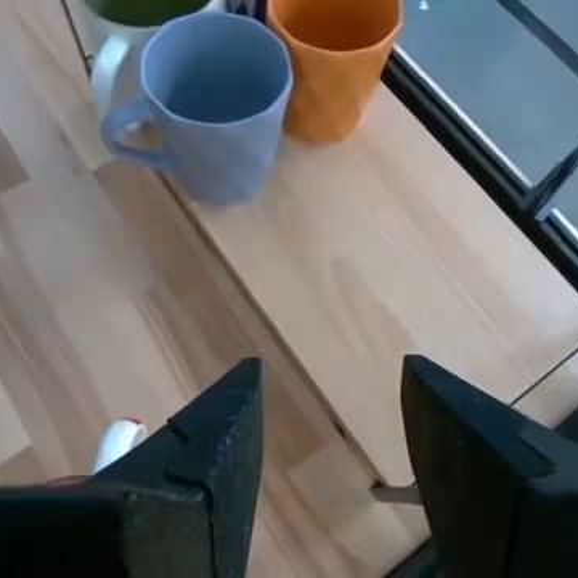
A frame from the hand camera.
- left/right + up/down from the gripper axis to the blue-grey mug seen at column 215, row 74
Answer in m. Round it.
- 0.06 m left; 0.07 m up
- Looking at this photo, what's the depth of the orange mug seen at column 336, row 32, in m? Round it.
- 0.38 m
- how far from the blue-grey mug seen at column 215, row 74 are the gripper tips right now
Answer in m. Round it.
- 0.29 m
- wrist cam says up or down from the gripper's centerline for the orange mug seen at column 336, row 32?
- up
